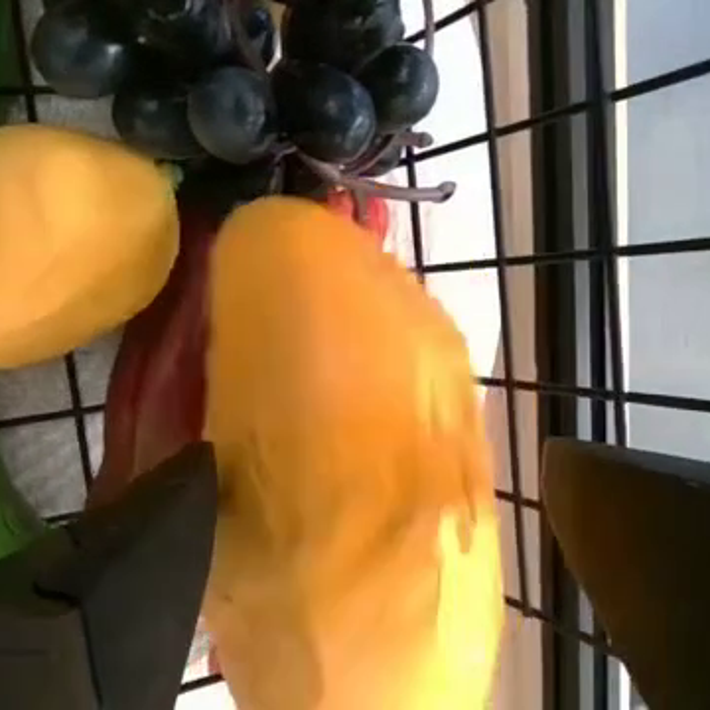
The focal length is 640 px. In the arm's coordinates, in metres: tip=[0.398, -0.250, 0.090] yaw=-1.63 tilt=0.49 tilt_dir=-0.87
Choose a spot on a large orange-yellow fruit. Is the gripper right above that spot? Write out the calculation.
Large orange-yellow fruit: at (352, 454)
Spot straight below the gripper: (387, 466)
Offset right in the image ≈ -0.008 m
Offset up in the image ≈ 0.003 m
Image right, in the arm's axes = (cos(yaw), sin(yaw)) = (cos(-1.63), sin(-1.63)) = (-0.059, -0.998)
Image up, in the arm's axes = (-sin(yaw), cos(yaw)) = (0.998, -0.059)
Move = offset right · image right + offset up · image up = -0.008 · (-0.059, -0.998) + 0.003 · (0.998, -0.059) = (0.003, 0.008) m
Target = tip + move = (0.398, -0.250) + (0.003, 0.008) = (0.401, -0.242) m
Distance to move = √(0.003² + 0.008²) = 0.009 m
Lined up (within 0.02 m)? 0.009 < 0.02, so yes
